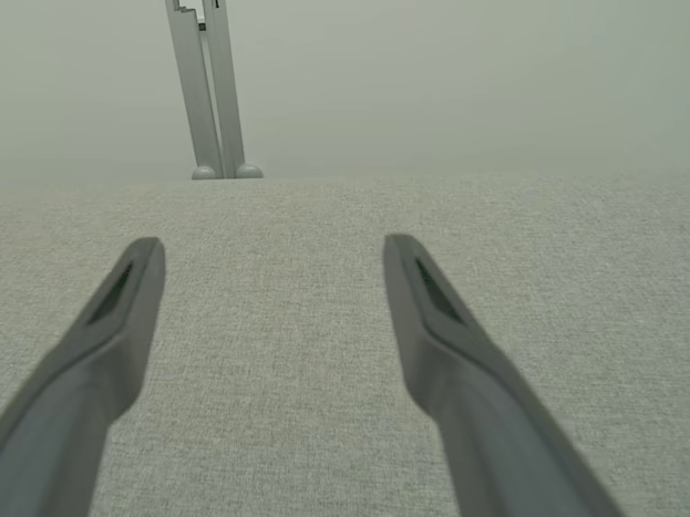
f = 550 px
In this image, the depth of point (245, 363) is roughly 11.3 inches.
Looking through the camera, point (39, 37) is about 26.7 inches away.
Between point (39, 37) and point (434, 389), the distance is 31.6 inches.
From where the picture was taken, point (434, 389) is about 3.5 inches away.
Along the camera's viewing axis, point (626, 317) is 12.7 inches out.
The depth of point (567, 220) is 16.0 inches.
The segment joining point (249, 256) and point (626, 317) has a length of 8.6 inches.
